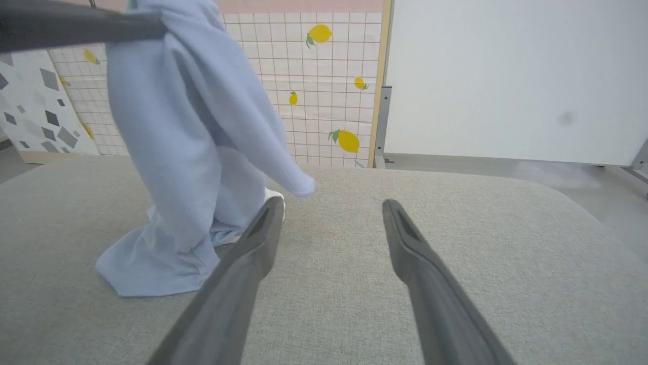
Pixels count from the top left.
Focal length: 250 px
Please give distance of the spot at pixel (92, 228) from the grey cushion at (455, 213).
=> approx. 19.4 inches
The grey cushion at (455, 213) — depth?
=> approx. 13.8 inches
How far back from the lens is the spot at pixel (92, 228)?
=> approx. 12.5 inches
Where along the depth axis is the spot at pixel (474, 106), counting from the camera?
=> approx. 38.8 inches
